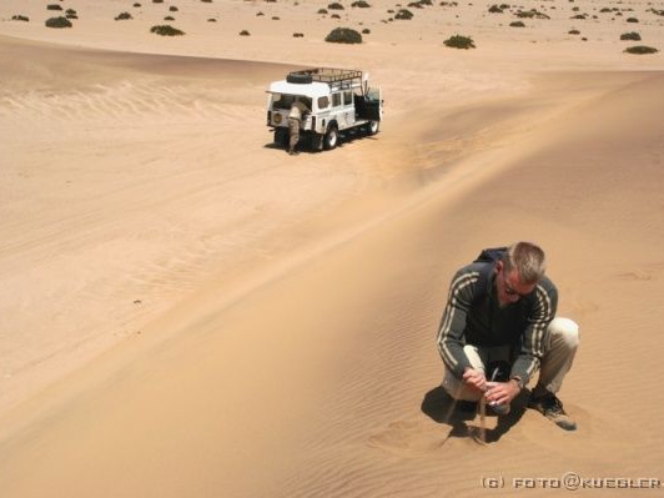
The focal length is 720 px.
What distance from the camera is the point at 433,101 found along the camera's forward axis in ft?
83.8

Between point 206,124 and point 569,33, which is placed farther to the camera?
point 569,33

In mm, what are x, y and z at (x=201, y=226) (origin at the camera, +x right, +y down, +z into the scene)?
(-2233, -384, 12309)

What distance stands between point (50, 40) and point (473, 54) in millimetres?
21834

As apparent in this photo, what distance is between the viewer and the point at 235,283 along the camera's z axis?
9.63 m

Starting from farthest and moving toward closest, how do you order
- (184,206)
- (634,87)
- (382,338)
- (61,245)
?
(634,87), (184,206), (61,245), (382,338)

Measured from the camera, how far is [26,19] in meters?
45.5

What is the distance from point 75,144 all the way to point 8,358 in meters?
12.1

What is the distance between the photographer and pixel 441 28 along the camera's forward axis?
49.1 metres

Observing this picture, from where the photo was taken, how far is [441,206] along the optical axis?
11259 mm

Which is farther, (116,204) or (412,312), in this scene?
(116,204)

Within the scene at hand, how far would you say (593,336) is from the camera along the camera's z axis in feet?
19.3

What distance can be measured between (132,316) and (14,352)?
140 cm

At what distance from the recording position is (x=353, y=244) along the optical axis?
10084 mm

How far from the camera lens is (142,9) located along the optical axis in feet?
174

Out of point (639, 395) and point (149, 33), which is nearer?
point (639, 395)

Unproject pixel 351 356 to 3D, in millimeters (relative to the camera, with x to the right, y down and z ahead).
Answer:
(158, 876, 5854)

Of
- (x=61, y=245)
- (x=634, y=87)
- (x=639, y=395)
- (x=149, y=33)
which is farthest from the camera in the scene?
(x=149, y=33)

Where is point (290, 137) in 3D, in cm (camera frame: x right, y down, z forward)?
(-103, -273, 1763)

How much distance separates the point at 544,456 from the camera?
4.08m

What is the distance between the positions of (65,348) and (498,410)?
5.60 m

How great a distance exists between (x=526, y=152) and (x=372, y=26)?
118ft

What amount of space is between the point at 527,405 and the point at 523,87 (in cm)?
2449
